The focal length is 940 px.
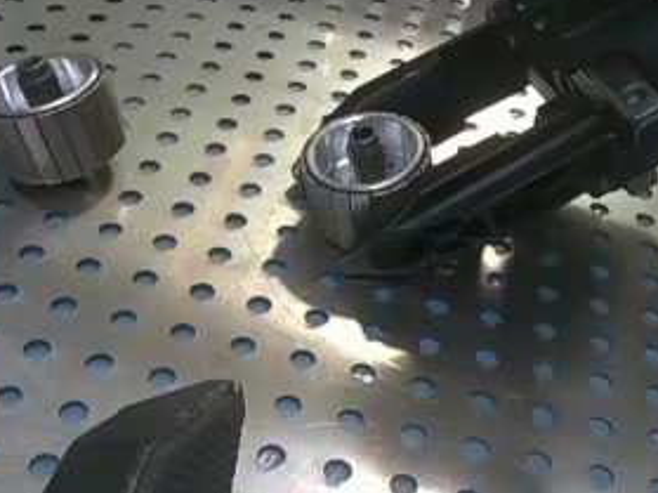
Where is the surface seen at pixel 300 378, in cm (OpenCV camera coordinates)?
(-0.6, 3.1, 21.6)

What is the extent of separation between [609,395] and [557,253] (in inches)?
2.11

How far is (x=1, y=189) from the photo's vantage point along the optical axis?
0.26 meters

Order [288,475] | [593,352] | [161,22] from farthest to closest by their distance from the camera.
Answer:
[161,22]
[593,352]
[288,475]

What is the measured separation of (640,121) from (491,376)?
69mm

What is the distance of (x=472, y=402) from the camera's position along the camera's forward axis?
21.6 cm

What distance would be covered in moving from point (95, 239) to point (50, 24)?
0.11 meters

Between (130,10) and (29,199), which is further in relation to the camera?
(130,10)

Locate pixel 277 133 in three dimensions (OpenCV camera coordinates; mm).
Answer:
(-16, -35, 295)

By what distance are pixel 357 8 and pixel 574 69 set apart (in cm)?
14.8

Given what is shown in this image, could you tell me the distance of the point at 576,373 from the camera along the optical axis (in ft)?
0.74

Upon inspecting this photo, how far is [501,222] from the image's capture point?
0.767 ft

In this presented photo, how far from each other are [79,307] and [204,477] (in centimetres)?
14.5

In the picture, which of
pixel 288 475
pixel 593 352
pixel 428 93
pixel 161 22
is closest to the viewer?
pixel 288 475

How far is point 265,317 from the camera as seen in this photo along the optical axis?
0.758ft

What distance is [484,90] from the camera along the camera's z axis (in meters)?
0.27

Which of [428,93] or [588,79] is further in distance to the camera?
[428,93]

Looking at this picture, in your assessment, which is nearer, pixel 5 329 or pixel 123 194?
pixel 5 329

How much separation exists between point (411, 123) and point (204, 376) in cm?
8.7

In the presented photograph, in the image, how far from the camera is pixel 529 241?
0.26m

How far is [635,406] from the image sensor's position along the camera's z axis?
0.714 ft

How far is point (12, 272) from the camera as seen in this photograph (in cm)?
23.5

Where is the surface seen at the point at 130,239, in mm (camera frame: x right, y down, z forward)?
(-51, -1, 248)
